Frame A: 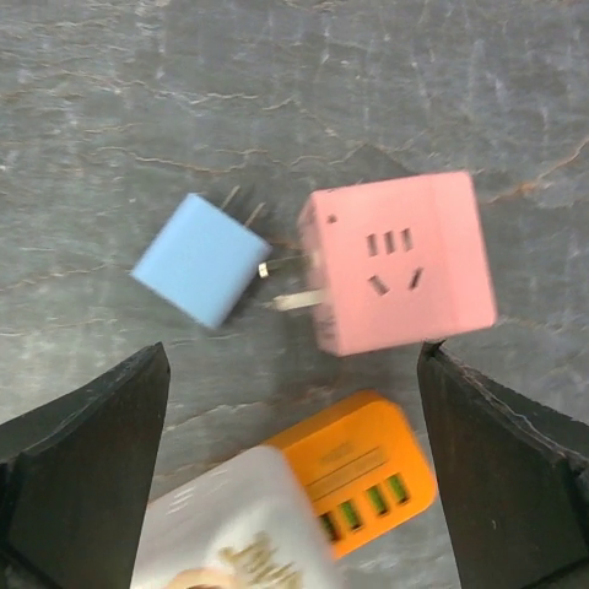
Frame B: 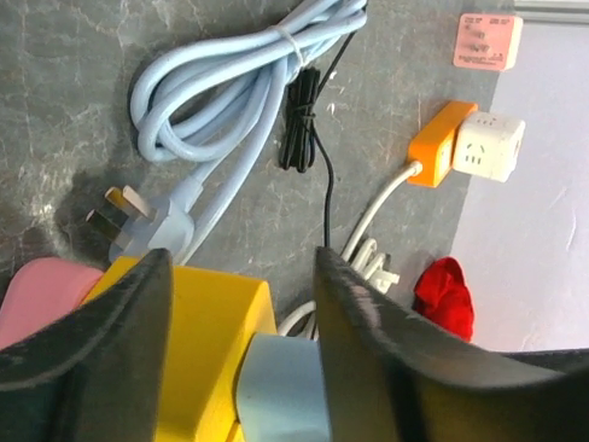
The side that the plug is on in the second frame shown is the left.
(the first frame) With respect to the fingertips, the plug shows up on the left side of the frame.
